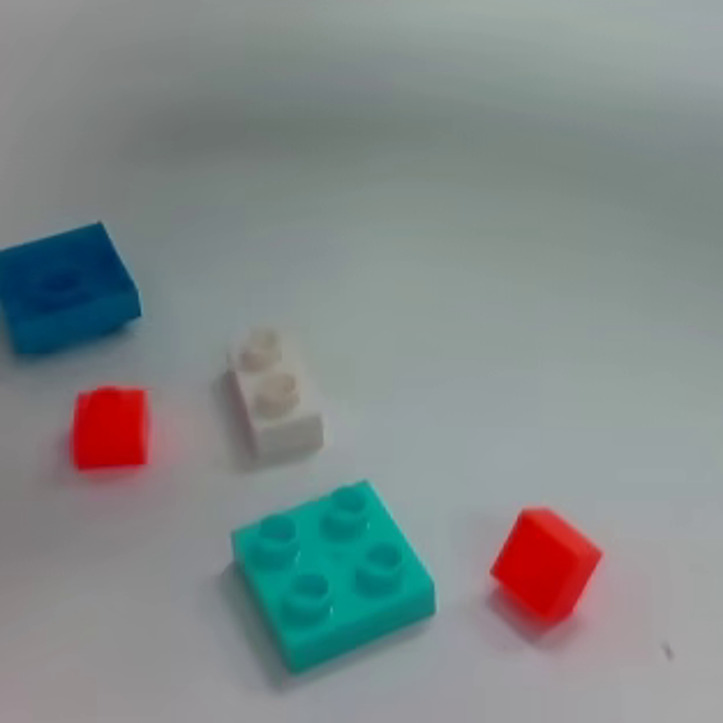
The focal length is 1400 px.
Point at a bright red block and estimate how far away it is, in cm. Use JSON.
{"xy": [543, 567], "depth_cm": 27.7}
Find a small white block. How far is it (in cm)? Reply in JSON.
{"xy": [278, 393], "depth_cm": 31.7}
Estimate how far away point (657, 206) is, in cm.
38.3
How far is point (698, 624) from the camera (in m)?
0.278
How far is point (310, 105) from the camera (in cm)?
43.1
